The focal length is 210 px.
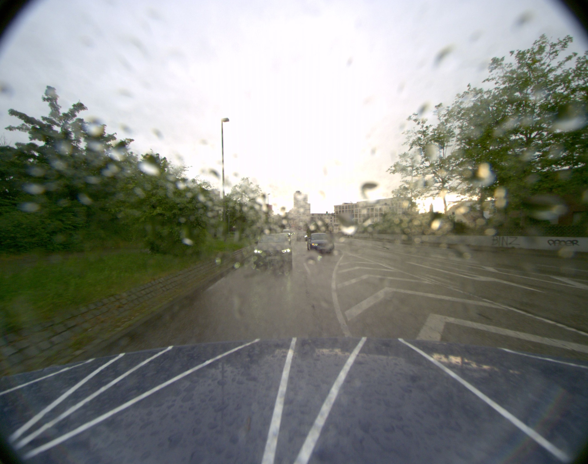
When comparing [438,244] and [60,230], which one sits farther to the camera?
[438,244]

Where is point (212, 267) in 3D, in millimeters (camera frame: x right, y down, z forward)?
(-3299, 1306, 8262)

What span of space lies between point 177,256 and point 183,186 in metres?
2.86

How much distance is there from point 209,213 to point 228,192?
49787 mm

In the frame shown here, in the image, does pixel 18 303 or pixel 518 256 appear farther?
pixel 518 256

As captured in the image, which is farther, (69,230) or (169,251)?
(69,230)

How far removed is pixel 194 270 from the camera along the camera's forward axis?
6.92 metres

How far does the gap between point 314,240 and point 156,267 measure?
11362 mm

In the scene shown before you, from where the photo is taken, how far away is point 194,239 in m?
7.81

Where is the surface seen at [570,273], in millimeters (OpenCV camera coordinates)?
(9944, 1412, 7450)

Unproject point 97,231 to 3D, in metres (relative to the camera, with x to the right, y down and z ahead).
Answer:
(-11.79, -0.16, 12.32)

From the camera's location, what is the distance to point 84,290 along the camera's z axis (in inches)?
145

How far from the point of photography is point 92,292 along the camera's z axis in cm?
375

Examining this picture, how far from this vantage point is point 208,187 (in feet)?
26.3

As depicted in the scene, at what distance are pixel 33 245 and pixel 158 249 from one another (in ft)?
17.1

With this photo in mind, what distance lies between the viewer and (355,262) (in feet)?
34.8

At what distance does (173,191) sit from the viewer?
7.90 meters

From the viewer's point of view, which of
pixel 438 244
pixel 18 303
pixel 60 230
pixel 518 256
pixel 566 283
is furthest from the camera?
pixel 438 244

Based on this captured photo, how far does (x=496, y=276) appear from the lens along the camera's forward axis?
7127 millimetres

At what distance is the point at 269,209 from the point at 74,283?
144 feet

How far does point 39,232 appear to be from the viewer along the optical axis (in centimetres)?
811

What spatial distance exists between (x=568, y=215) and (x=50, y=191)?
48168 mm

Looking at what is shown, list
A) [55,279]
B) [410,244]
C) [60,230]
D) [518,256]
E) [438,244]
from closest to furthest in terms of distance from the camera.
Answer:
[55,279]
[60,230]
[518,256]
[438,244]
[410,244]
